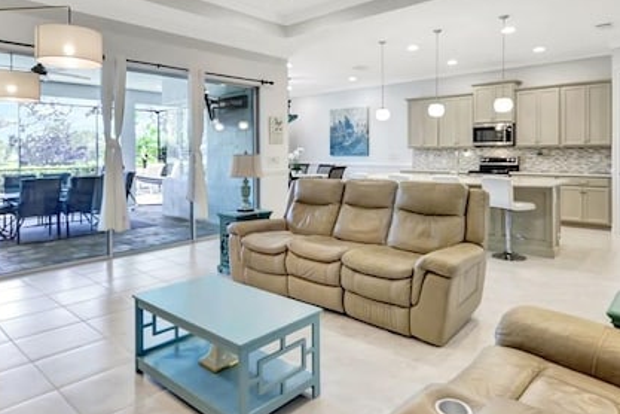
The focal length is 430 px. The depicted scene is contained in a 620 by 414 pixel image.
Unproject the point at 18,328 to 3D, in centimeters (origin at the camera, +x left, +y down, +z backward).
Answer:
(212, 86, -324)

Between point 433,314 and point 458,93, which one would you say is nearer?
point 433,314

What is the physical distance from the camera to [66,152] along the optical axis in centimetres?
507

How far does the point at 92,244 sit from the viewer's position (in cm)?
544

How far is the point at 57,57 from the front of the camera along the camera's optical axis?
7.60 ft

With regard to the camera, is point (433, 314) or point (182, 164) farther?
point (182, 164)

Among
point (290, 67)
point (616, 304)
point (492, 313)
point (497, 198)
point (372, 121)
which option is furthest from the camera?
point (372, 121)

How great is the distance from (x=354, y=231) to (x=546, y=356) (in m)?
2.14

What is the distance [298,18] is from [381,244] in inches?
127

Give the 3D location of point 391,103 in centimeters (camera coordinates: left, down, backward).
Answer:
(-186, -236, -942)

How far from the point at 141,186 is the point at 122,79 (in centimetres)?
199

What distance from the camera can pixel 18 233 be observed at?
5.25 m

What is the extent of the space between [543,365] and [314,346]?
1.09 metres

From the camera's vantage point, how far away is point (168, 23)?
4786 millimetres

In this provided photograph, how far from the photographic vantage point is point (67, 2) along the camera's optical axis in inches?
161

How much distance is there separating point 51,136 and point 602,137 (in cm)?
776

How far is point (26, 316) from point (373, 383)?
2.75m

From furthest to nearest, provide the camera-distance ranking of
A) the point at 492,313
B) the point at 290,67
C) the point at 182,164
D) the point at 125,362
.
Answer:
the point at 290,67 > the point at 182,164 > the point at 492,313 > the point at 125,362

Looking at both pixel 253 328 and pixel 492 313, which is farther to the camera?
pixel 492 313

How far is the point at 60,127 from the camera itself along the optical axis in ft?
16.3

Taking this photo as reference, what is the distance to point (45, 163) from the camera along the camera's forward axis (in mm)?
4937

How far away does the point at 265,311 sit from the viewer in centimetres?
234

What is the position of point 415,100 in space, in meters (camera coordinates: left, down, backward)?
(-2.24, -2.27, -8.79)
